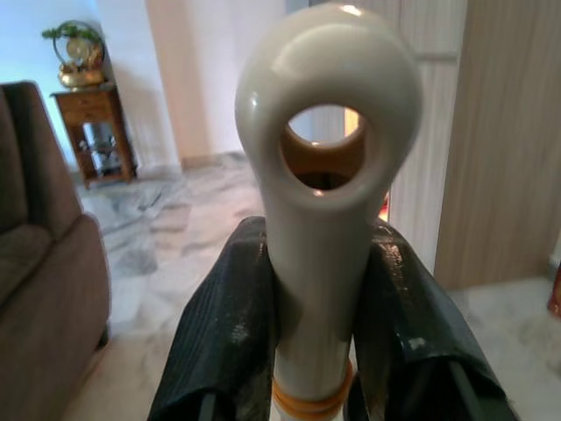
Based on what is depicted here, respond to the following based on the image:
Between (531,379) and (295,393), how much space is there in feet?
3.617

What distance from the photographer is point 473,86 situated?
3.076 feet

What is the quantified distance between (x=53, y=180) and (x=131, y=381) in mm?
585

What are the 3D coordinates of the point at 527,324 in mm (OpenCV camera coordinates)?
(746, 355, 1080)

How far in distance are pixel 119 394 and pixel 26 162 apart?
64.5 cm

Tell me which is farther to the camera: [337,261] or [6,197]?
[6,197]

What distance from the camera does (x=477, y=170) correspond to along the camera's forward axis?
1.050 m

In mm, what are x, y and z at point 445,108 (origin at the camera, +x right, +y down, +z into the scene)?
(467, -288, 1018)

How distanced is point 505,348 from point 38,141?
1.359 meters

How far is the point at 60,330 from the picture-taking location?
33.28 inches

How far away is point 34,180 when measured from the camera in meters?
0.858

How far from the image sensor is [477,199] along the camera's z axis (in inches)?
43.13

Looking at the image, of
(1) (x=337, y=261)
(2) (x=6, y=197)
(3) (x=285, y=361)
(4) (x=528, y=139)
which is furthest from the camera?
(4) (x=528, y=139)

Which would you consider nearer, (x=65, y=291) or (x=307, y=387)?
(x=307, y=387)

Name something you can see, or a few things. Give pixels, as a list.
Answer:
- glossy cream broom handle (320, 175)

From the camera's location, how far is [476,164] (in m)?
1.040

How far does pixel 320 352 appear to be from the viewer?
84 mm

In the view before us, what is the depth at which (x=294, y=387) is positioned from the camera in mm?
91
